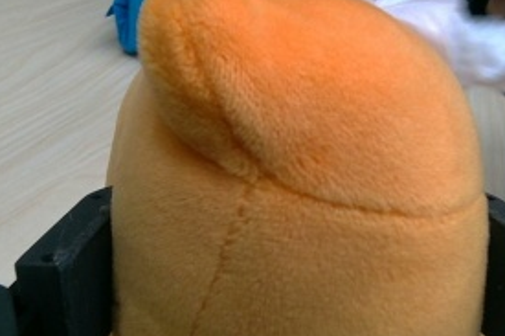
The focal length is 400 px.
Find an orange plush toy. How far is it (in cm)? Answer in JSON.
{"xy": [300, 190], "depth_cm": 5.7}
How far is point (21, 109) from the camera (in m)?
0.244
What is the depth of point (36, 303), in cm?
6.5
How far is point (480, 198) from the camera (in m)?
0.070
